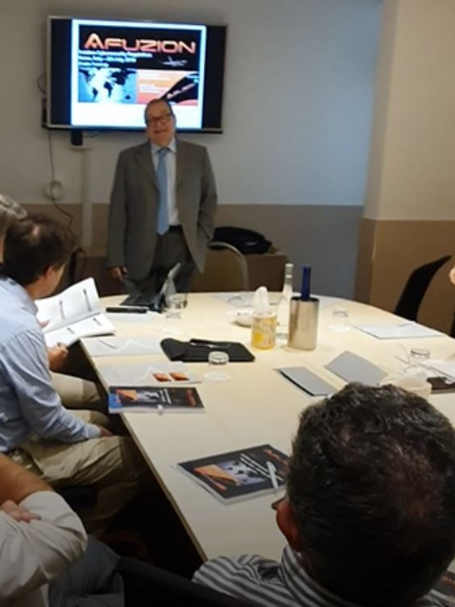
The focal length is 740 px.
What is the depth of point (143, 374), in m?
2.250
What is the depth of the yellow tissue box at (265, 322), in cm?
256.2
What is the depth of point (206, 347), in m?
2.482
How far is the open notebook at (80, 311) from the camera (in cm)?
291.4
